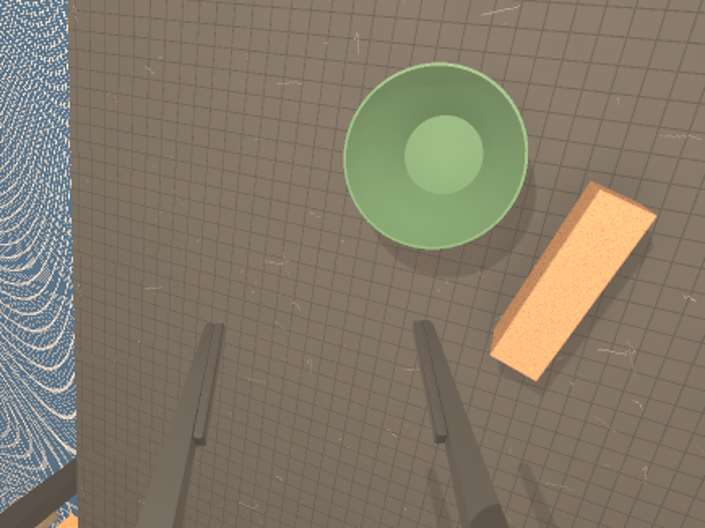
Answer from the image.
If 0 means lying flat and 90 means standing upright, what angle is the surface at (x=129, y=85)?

roughly 0°

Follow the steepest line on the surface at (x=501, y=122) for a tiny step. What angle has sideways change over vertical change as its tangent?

roughly 27°

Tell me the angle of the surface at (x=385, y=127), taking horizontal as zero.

roughly 61°

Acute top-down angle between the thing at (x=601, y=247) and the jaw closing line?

roughly 65°

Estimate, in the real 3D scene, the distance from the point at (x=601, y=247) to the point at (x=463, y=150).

roughly 12.2 cm

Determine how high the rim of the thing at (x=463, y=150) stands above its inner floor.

roughly 5.8 cm

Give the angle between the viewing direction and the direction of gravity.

roughly 23°

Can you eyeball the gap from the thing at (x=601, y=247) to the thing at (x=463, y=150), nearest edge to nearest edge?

roughly 4.2 cm

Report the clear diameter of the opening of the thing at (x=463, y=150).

roughly 12.0 cm

